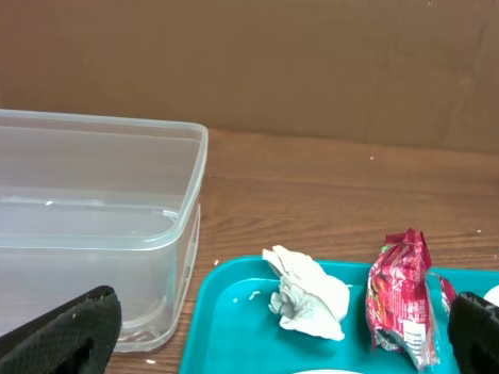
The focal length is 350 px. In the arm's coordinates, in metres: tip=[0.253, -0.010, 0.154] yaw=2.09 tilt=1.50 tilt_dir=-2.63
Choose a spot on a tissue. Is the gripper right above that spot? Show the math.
Tissue: at (305, 294)
Where the gripper would land: below the picture
Offset right in the picture ~ 0.030 m
Offset up in the picture ~ 0.117 m
Picture right, in the arm's axes = (cos(yaw), sin(yaw)) = (cos(2.09), sin(2.09)) = (-0.496, 0.868)
Picture up, in the arm's axes = (-sin(yaw), cos(yaw)) = (-0.868, -0.496)
Move = offset right * picture right + offset up * picture up = 0.030 * (-0.496, 0.868) + 0.117 * (-0.868, -0.496) = (-0.116, -0.032) m
Target = tip + move = (0.253, -0.010) + (-0.116, -0.032) = (0.137, -0.042) m
Distance to move = sqrt((-0.116)**2 + (-0.032)**2) = 0.120 m
Lined up (within 0.02 m)? 0.120 >= 0.02, so no
